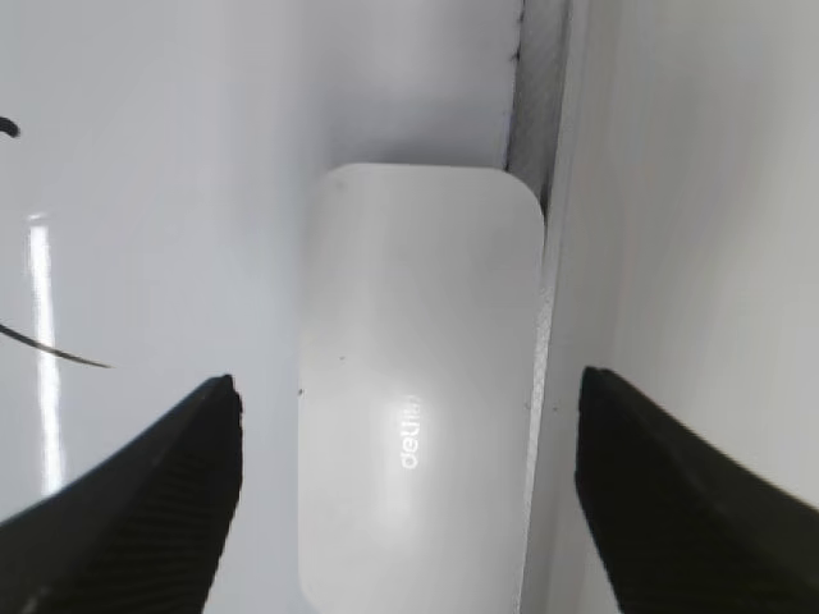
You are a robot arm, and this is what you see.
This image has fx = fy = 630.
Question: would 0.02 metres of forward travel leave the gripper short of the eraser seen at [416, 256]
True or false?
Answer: true

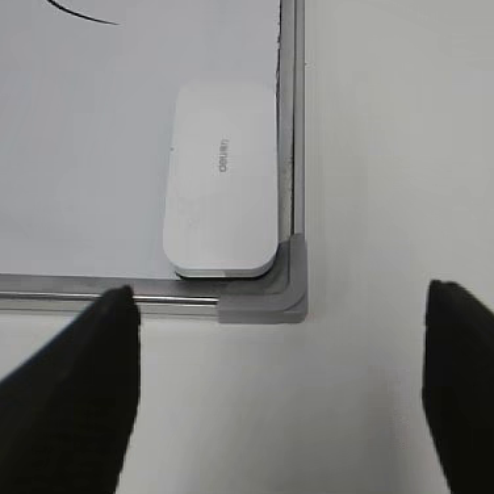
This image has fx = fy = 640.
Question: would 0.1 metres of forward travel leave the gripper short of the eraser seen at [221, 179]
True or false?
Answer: true

